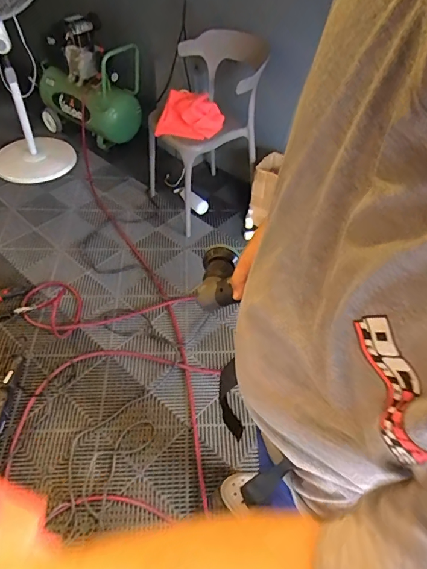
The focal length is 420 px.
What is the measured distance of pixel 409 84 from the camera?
0.195 metres

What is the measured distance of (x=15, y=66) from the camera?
1934 mm

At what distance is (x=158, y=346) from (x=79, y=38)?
156.4 cm

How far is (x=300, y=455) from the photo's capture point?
0.435 meters

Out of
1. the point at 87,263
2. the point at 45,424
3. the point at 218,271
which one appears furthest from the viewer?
the point at 87,263

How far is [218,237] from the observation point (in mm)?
1941

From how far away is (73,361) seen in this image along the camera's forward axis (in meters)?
1.470

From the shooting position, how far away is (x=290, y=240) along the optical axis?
0.318 metres

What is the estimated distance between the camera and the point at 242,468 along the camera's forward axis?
4.146 feet

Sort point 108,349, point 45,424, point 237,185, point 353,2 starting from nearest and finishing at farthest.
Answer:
point 353,2 < point 45,424 < point 108,349 < point 237,185

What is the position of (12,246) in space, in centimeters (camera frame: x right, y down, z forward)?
(-86.9, -16.3, 183.0)

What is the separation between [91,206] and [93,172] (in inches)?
9.56

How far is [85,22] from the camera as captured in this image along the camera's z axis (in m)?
2.022

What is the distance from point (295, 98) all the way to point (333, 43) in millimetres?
1646

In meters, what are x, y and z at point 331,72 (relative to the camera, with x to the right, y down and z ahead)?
(0.072, -0.130, 0.259)

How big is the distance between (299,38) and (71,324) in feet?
4.616

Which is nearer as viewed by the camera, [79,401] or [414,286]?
[414,286]

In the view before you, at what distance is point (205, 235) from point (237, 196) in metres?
0.296

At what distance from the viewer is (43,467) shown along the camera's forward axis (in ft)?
4.042

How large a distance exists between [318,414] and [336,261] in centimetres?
15.2

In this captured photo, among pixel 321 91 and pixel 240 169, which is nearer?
pixel 321 91

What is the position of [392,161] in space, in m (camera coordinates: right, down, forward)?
(0.088, -0.061, 0.208)

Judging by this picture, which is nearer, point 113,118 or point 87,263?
point 87,263
